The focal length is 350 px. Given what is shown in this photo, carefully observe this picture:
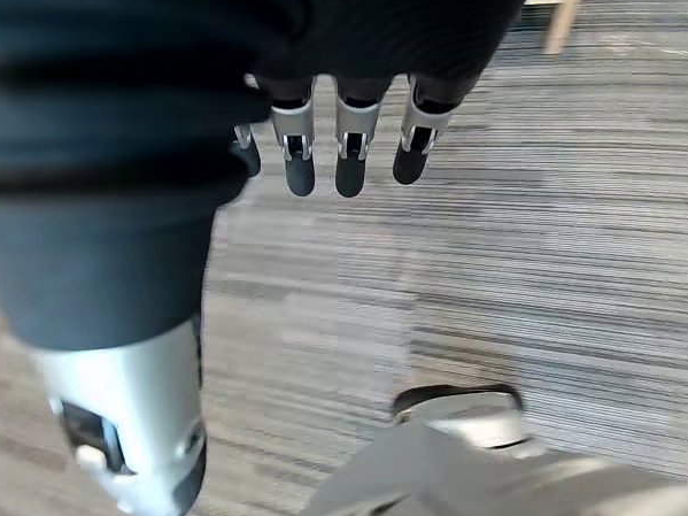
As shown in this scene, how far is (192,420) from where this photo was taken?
0.237 ft

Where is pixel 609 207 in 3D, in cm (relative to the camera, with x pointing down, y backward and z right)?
(-7.4, -53.3, 39.0)

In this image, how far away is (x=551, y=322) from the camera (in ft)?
1.659

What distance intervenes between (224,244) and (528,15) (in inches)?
25.85

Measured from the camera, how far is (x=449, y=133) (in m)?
0.598

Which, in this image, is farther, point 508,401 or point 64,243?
point 508,401

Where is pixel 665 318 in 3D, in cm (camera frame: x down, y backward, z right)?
(8.4, -49.0, 44.2)

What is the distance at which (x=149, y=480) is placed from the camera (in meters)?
0.069

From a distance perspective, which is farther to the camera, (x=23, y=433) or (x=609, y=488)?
(x=23, y=433)

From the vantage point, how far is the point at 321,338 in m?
0.555

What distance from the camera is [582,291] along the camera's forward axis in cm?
50.9

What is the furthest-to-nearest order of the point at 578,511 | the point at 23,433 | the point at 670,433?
the point at 23,433, the point at 670,433, the point at 578,511

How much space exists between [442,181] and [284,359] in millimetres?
391

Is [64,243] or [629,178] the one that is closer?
[64,243]

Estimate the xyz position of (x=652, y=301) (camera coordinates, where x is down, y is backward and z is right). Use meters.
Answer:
(0.061, -0.496, 0.429)

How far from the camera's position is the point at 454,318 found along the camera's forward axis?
0.527 meters

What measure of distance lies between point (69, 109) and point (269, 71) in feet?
0.128

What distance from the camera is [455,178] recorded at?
58.1 cm

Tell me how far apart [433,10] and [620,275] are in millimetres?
585

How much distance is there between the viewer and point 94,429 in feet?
0.199

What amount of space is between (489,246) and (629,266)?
0.188 metres

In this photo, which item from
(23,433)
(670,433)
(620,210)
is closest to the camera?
(670,433)

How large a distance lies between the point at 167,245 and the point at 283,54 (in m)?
0.041
